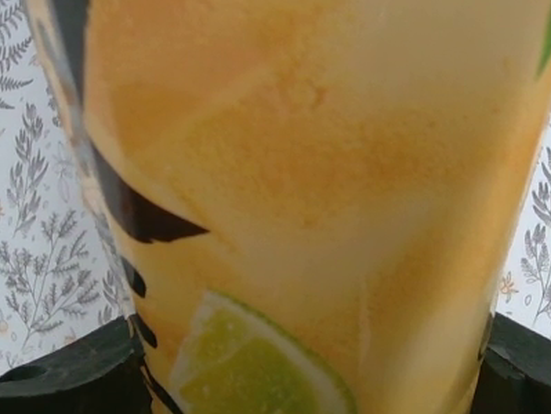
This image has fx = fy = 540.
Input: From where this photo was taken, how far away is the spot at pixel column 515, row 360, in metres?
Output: It's roughly 0.079 metres from the lens.
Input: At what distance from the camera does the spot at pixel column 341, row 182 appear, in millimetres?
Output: It's 56 millimetres away.
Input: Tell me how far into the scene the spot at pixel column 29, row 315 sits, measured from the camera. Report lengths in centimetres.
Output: That's 45.5 centimetres.
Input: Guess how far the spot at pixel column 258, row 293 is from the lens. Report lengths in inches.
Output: 2.5 inches from the camera.
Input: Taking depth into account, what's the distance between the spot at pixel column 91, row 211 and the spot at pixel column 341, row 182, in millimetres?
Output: 412 millimetres or so.
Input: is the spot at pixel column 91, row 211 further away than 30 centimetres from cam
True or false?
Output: True.
